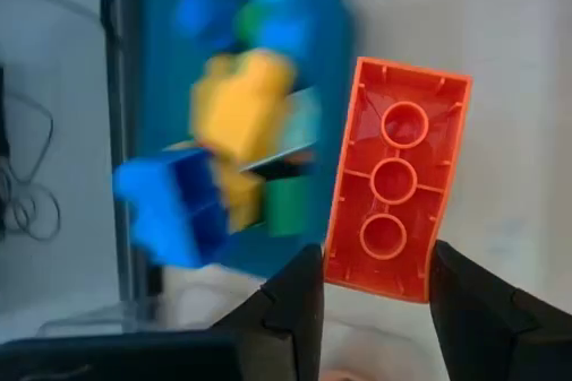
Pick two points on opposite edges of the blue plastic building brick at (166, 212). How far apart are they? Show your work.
True span ≈ 5.4 cm
Edge pixels: (134, 222), (219, 198)
Span in pixels = √((219 - 134)² + (222 - 198)²) = 88 px
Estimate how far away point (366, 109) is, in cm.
10.3
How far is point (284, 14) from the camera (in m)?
0.195
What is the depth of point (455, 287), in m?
0.082
